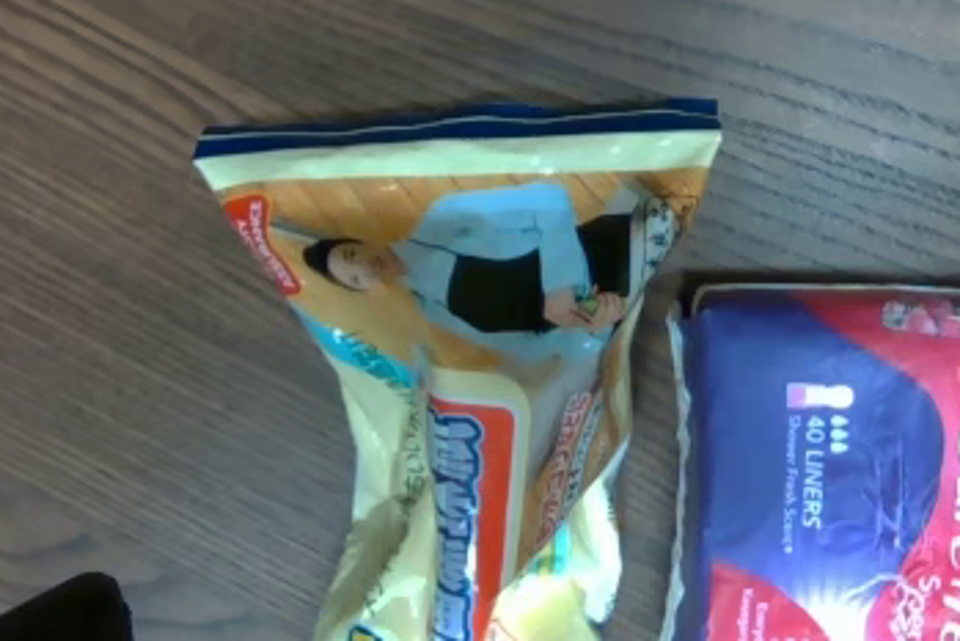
> Which vertical direction in the frame gets the snack bag at (457, 232) over to the pad packet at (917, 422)?
down
> Should the robot move its gripper left or right to line up with the pad packet?
right
> Going sideways, which direction moves the gripper toward the snack bag at (457, 232): right or left?
left
